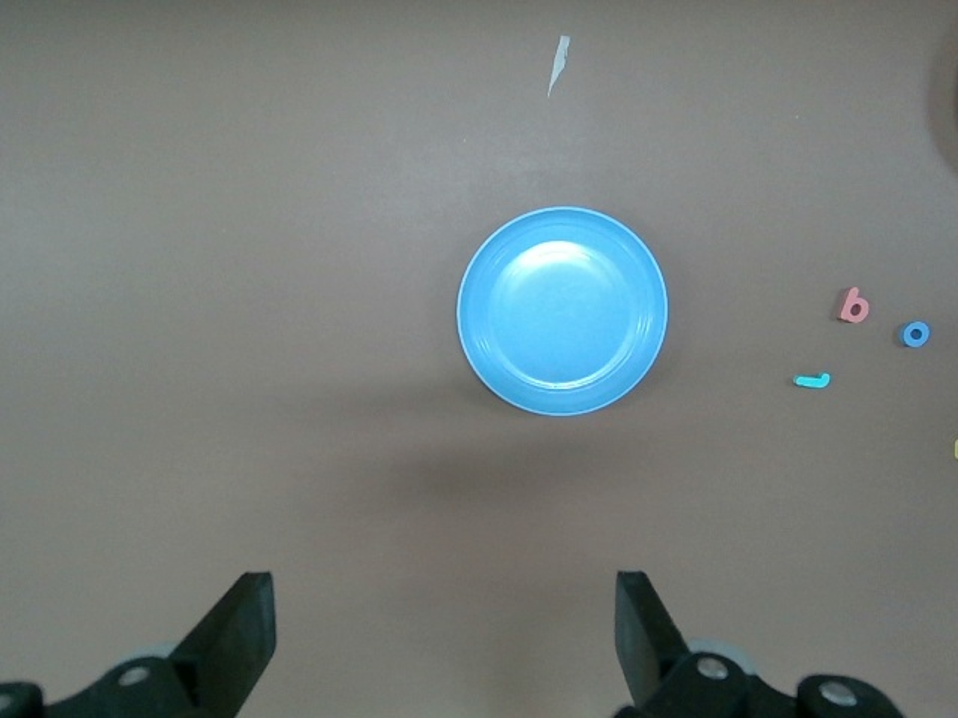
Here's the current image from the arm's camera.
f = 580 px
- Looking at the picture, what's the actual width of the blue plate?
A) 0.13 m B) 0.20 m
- B
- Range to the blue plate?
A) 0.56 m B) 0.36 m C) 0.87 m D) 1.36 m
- A
